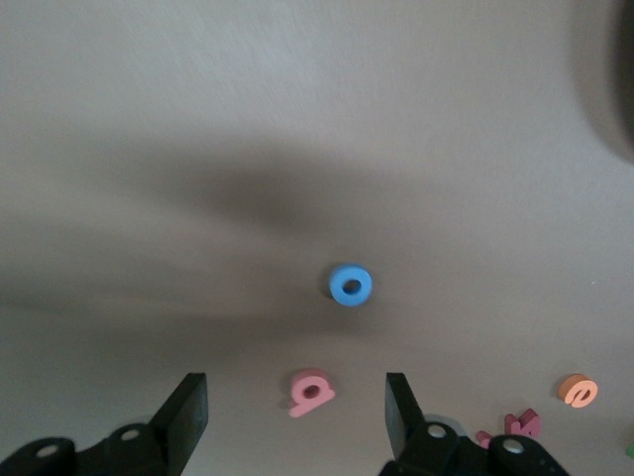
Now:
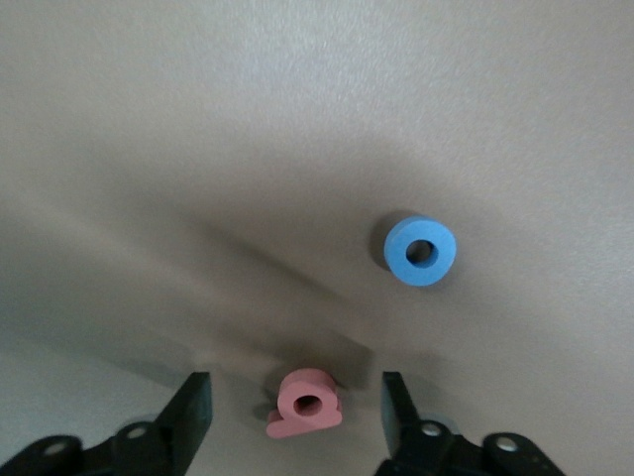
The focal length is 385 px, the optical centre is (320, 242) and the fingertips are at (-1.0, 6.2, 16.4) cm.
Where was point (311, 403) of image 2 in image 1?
[313, 390]
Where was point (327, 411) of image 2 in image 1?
[324, 391]
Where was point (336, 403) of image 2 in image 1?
[327, 385]
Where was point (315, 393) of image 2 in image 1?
[314, 382]
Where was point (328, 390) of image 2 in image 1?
[321, 378]
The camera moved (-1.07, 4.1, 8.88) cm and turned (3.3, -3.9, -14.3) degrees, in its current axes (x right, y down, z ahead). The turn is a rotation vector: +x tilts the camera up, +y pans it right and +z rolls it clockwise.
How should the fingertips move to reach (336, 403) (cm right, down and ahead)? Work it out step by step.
In image 1: (327, 385)
Lens distortion: small
With the camera's turn undone = (327, 385) rotated by (-3.3, 3.9, 14.3) degrees = (314, 411)
Disparity in x = 314 - 336 = -22 px
Pixels from centre = 314 - 320 = -6 px
Depth = (focal length * move right - pixels from centre * move ahead) / disparity = (385 * (-1.07) - (-6) * 8.88) / (-22) = (-411.95 - (-53.28)) / (-22) = -358.67 / (-22) = 16.3 cm
Right of the camera = (x - centre x) * depth / focal length = (336 - 320) * 16.3 / 385 = 0.7 cm
Down from the camera = (y - centre y) * depth / focal length = (403 - 242) * 16.3 / 385 = 6.8 cm
From the fingertips = (right, down, depth) - fingertips = (0.7, 6.8, 16.3) - (-1.0, 6.2, 16.4) = (1.7, 0.6, -0.1) cm
Between the fingers? yes
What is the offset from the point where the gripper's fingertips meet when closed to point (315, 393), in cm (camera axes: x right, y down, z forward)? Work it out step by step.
In image 1: (314, 382)
Lens distortion: small, but the parallax is too slight for a reliable depth
Depth ~ 15.5 cm
Right of the camera = (x - centre x) * depth / focal length = (315 - 320) * 15.5 / 385 = -0.2 cm
Down from the camera = (y - centre y) * depth / focal length = (393 - 242) * 15.5 / 385 = 6.1 cm
From the fingertips = (right, down, depth) - fingertips = (-0.2, 6.1, 15.5) - (-1.0, 6.2, 16.4) = (0.8, -0.1, -0.9) cm
Between the fingers? yes
